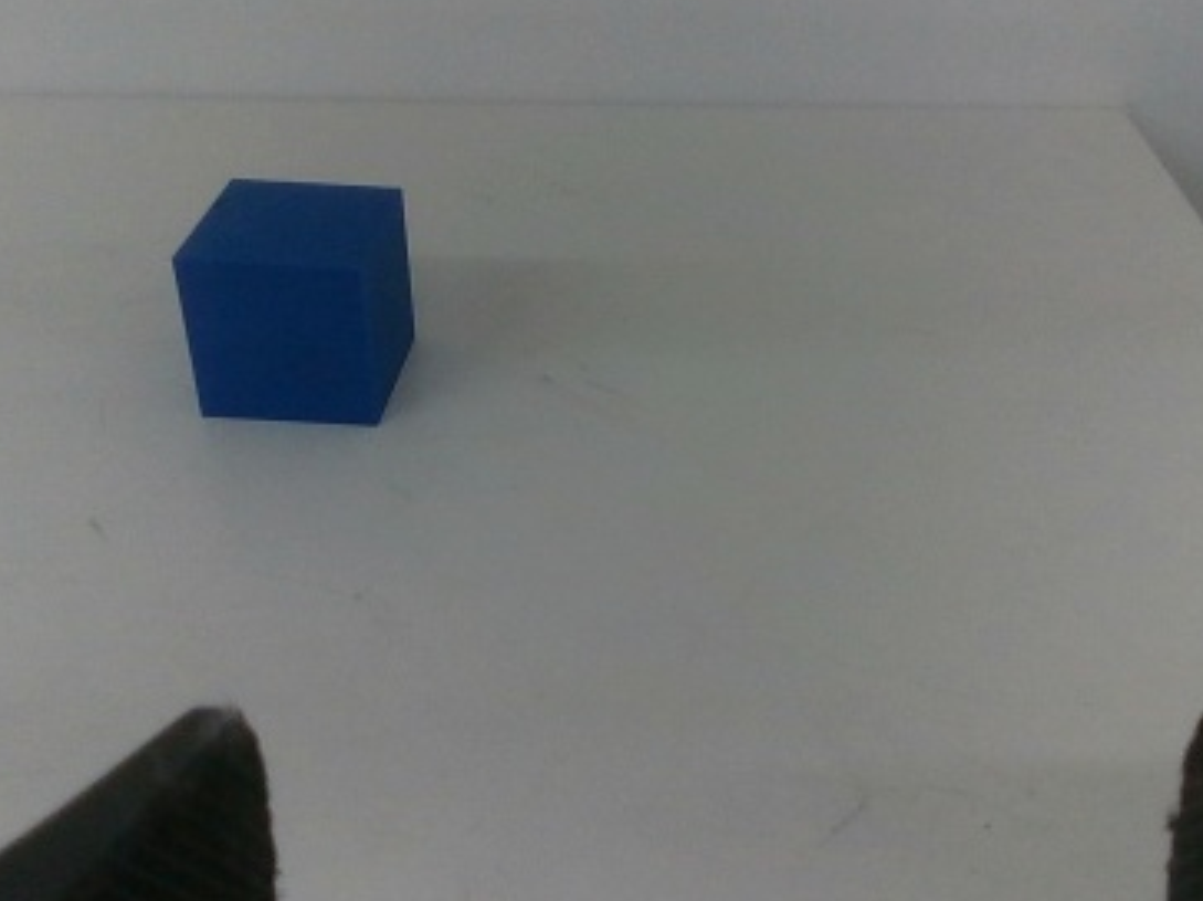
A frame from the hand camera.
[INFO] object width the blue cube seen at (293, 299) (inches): 2.7
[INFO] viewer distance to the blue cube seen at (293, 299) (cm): 40.7
